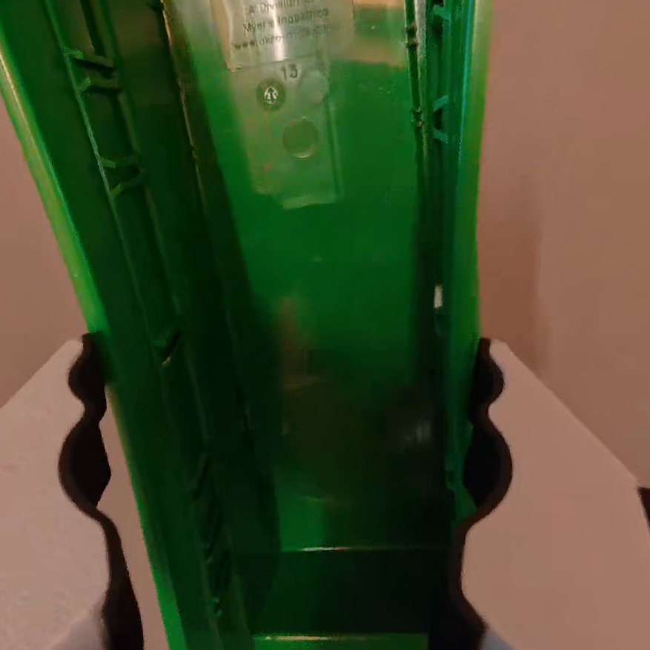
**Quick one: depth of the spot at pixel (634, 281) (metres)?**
0.339 m

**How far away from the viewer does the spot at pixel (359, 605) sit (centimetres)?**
23.7 cm

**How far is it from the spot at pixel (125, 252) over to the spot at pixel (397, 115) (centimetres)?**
9.7 cm

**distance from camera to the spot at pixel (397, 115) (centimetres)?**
19.9 cm

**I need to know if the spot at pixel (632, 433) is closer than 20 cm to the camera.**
nope

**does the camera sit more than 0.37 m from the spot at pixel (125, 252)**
nope

